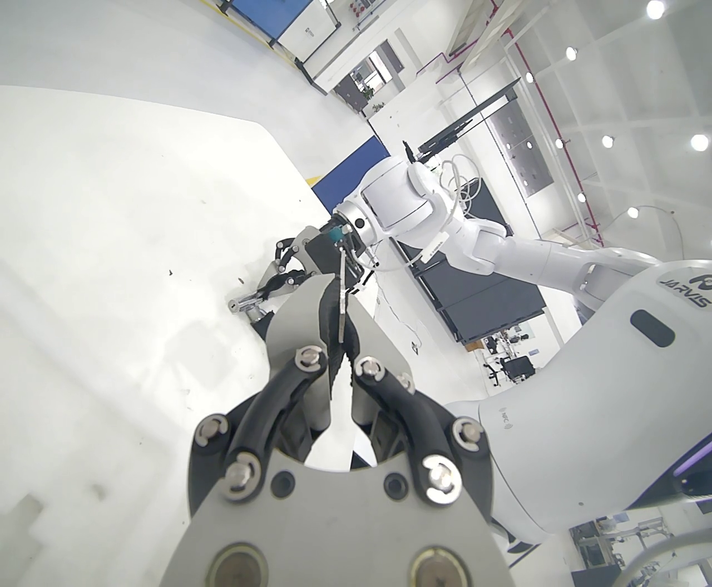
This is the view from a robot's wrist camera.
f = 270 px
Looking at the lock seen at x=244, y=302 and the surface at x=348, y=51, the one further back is the surface at x=348, y=51.
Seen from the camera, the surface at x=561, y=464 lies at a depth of 13 inches.
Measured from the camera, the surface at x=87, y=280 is 9 inches away.
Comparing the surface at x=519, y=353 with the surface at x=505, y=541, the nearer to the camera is the surface at x=505, y=541.
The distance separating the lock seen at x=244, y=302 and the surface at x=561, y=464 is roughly 18 inches.
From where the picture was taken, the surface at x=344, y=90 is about 212 inches away.
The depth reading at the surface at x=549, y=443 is 14 inches.
